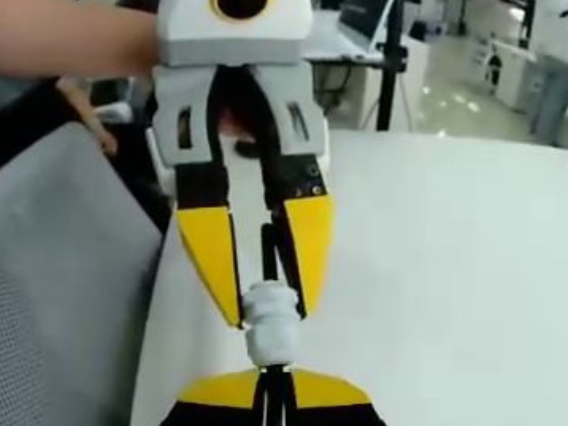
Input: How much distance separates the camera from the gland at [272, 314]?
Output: ~11.9 cm.
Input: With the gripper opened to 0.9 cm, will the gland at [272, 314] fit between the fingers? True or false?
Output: False.
